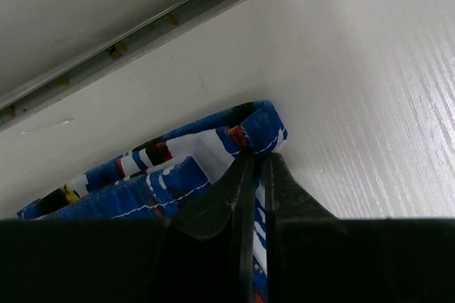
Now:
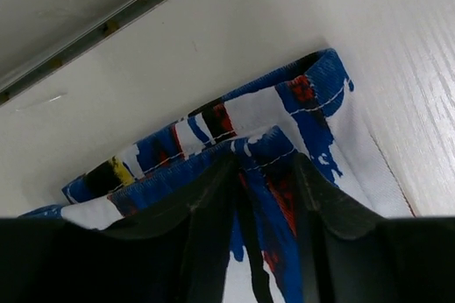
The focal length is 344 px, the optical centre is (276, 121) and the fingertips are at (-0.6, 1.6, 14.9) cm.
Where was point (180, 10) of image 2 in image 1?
[189, 46]
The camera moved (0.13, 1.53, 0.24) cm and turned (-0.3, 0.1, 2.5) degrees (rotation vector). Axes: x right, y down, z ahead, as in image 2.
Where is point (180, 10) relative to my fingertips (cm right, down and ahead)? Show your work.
Same point in image 1: (189, 46)
Lens distortion: small
Corrected for the turn = (189, 46) rotated by (0.3, -0.1, -2.5) degrees = (185, 48)
Disparity in y = 48 − 10 = 38 px
Pixels from centre = 48 − 121 = -73 px
Depth = (focal length × move down − pixels from centre × move ahead) ÷ disparity = (344 × 1.53 − (-73) × 0.24) ÷ 38 = (526.32 − (-17.52)) ÷ 38 = 543.84 ÷ 38 = 14.3 cm
Right of the camera = (x − centre x) × depth ÷ focal length = (180 − 276) × 14.3 ÷ 344 = -4.0 cm
Down from the camera = (y − centre y) × depth ÷ focal length = (10 − 121) × 14.3 ÷ 344 = -4.6 cm
Offset = (right, down, depth) − fingertips = (-4.0, -4.6, 14.3) − (-0.6, 1.6, 14.9) = (-3.4, -6.2, -0.6) cm
Is that point where the fingertips would close? no
